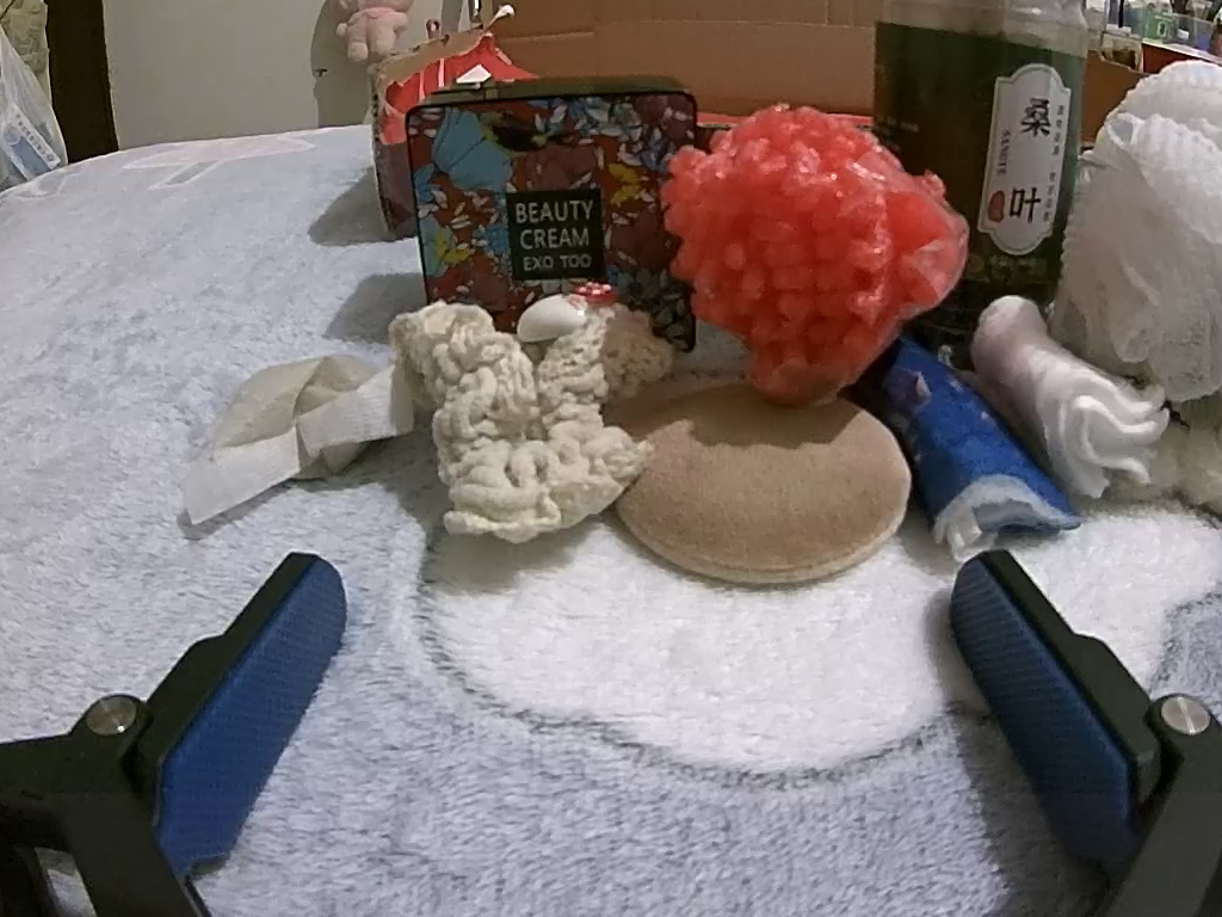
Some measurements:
Which one is more distant from the lens: the cardboard box near 761,16 or the colourful box near 536,182?
A. the colourful box
B. the cardboard box
=> B
Jaw opening for the red soft ball near 814,247?
A. 2.4 cm
B. 4.4 cm
C. 14.6 cm
D. 8.0 cm
=> B
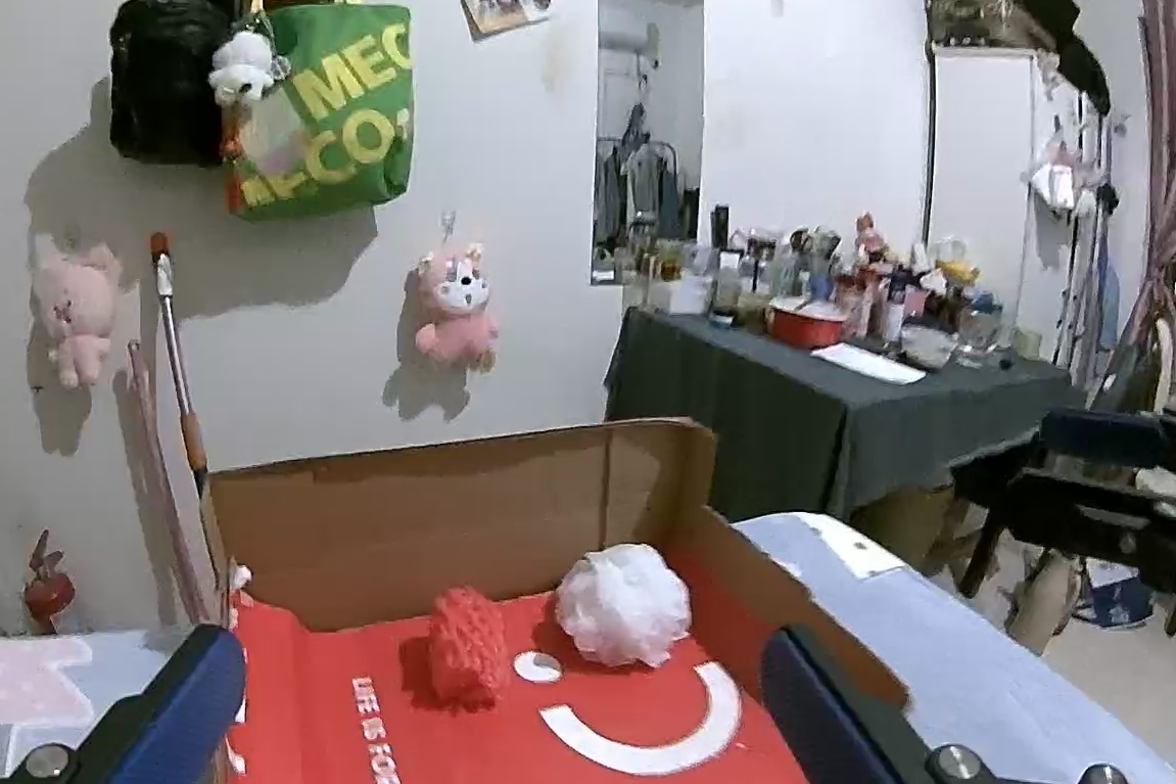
Which one is more distant from the lens: the black bag near 168,116 or the red soft ball?
A. the black bag
B. the red soft ball
=> A
